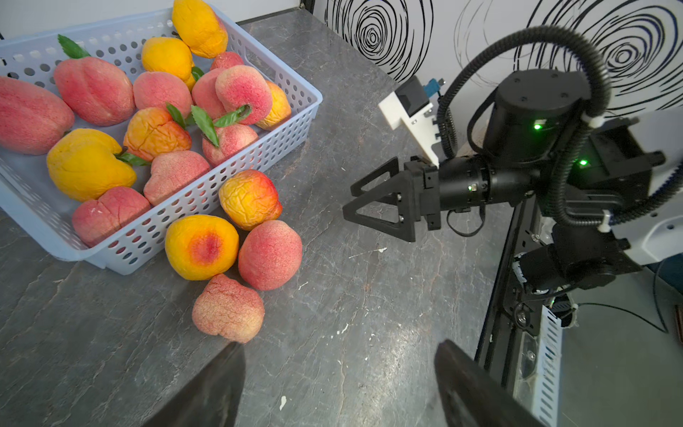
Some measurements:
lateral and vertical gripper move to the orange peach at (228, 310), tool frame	left: 10.4 cm, down: 8.8 cm
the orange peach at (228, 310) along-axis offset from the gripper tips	10.1 cm
